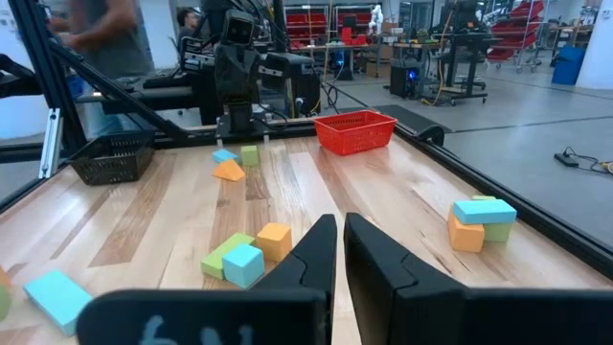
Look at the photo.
Q1. Depth estimate for the point at (544,229), please. (in cm) A rough figure will do. Digits only.
A1. 38

Q2. camera to the point at (578,75) distance pls
(in cm) A rough figure will do. Digits only.
A2. 472

Q3. Tell me: the point at (266,164) or the point at (271,212), which is nearer the camera?
A3. point at (271,212)

Q4. what is distance between the point at (199,222) and the point at (471,70)
(in cm) A rough figure will do. Digits only.
A4. 487

Q5. Work out how far the point at (578,75) is from the point at (544,229). (in cm) A rough figure will do. Digits only.
A5. 599

Q6. depth check: the point at (471,70) vs the point at (199,222), which is farther
A6. point at (471,70)

Q7. What distance separates the point at (306,126) from the camera? (in cm) A rough figure will do. Digits only.
A7. 80

